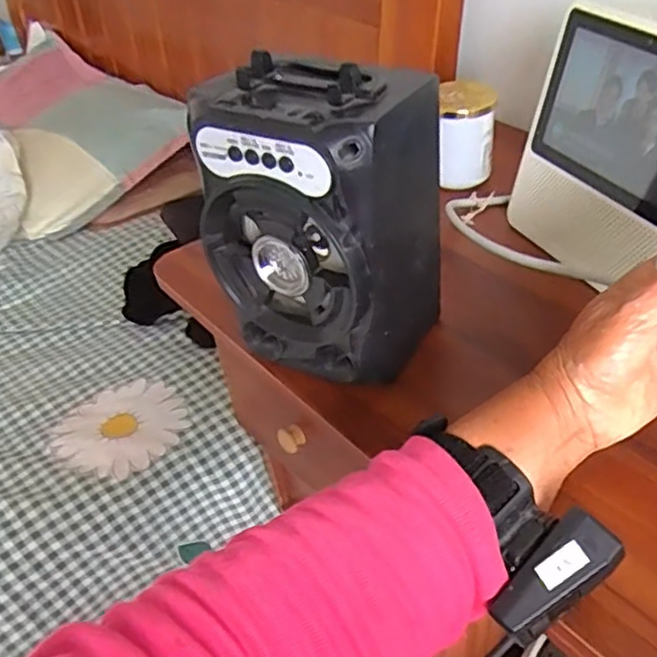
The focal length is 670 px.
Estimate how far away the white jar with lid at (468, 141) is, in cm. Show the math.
Edge pixels: (464, 79), (464, 191)
True size ≈ 10.8 cm
Size in the image = 191 - 79 = 112 px
Depth = focal length · true size / size in the image = 670 · 10.8 / 112 = 64.6 cm
